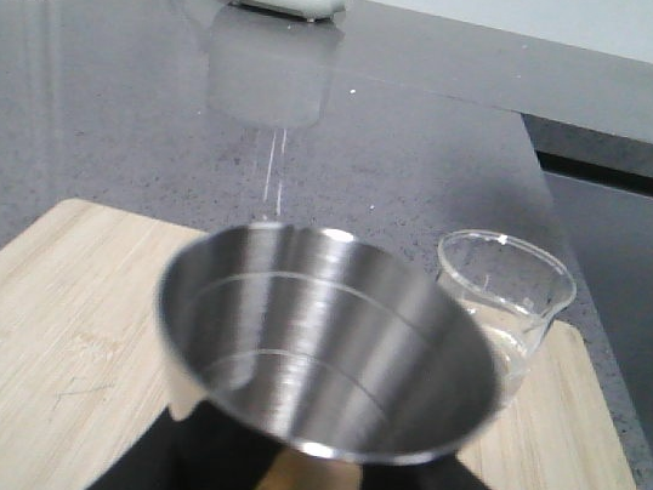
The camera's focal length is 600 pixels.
In the direction the gripper is pointing, how far off is the wooden board at 29,371 (mm)? No need to be exact. Don't use digits.
ninety-five millimetres
Lateral offset, tool tip to the wooden board at 29,371 (mm)? No need to be exact. Don't use digits.
left: ninety-three millimetres
